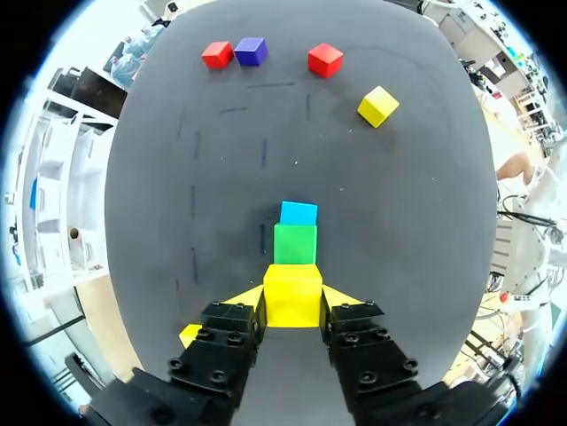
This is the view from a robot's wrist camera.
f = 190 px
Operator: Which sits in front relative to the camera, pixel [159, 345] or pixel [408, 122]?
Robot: It's pixel [408, 122].
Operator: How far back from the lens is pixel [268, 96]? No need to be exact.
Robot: Around 18 centimetres.
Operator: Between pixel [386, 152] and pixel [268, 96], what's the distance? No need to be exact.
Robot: It's about 15 centimetres.
